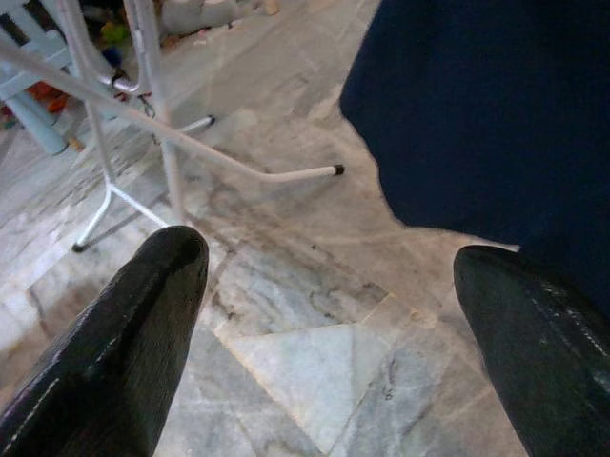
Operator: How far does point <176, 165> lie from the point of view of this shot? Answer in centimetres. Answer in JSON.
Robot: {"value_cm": 77.9}
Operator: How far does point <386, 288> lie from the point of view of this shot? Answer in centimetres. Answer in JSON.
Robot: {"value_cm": 82.9}
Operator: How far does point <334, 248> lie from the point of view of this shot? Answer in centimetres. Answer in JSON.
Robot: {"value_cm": 91.6}
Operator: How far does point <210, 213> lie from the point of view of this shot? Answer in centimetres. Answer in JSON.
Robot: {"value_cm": 108.4}
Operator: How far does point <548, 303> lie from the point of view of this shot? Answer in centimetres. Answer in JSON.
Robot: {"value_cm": 6.7}
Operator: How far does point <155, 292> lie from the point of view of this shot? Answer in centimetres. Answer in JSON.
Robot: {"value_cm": 6.8}
